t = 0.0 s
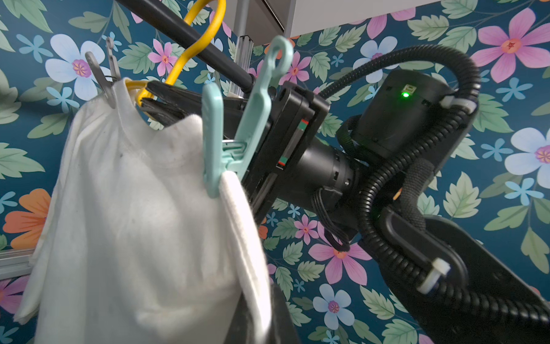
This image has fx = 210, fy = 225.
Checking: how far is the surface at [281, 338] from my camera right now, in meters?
0.062 m.
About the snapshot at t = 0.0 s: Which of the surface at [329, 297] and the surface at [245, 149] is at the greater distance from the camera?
The surface at [329, 297].
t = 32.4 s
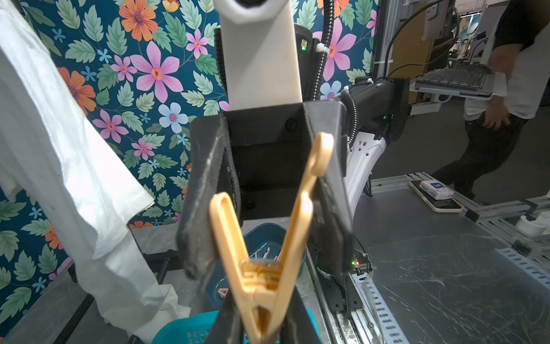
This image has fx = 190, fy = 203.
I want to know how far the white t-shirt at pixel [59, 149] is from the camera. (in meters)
0.163 m.
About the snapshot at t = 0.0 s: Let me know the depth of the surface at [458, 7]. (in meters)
0.389 m.
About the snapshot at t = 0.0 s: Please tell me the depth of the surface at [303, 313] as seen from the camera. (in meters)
0.480 m.
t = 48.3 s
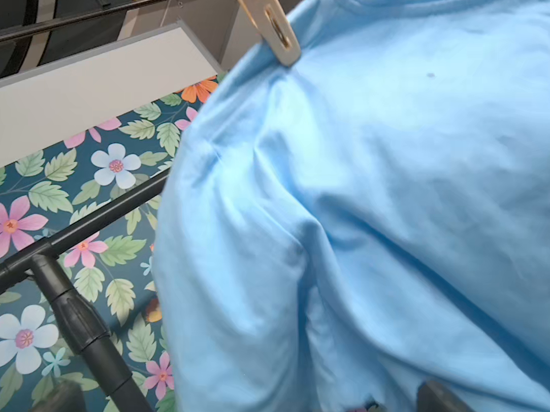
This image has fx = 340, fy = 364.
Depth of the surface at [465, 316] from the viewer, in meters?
0.162 m.
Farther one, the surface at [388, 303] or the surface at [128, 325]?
The surface at [128, 325].
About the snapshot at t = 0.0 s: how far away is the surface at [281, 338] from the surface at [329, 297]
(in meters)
0.459 m.
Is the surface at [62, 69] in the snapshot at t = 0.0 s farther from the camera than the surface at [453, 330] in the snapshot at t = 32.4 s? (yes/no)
No.
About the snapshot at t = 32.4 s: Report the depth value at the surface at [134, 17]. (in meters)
0.480 m.
